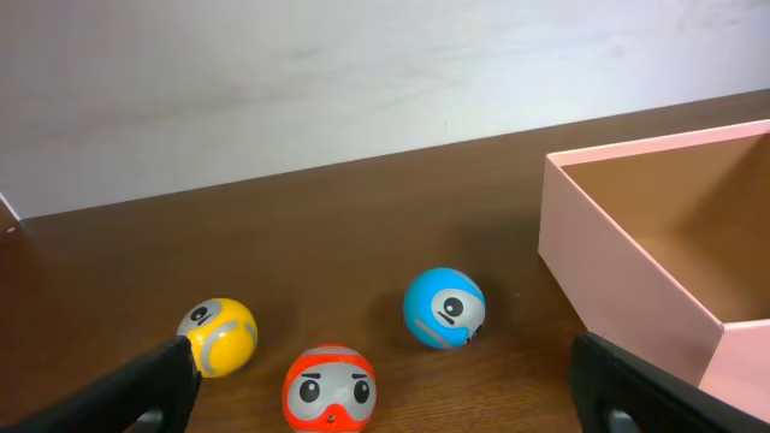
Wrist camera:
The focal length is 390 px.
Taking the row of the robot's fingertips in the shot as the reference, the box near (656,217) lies above it.
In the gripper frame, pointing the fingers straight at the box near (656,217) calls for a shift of 24.6 centimetres to the right and 8.3 centimetres down.
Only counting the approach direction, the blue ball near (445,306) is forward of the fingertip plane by 13.9 centimetres.
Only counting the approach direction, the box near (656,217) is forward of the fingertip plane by 24.8 centimetres.
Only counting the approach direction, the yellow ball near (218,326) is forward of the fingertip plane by 14.3 centimetres.
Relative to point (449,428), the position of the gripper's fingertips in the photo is higher.
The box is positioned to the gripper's right.
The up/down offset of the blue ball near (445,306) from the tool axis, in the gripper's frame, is 9.7 centimetres down.
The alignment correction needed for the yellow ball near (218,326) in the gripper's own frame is 11.9 centimetres to the left and 11.9 centimetres down.
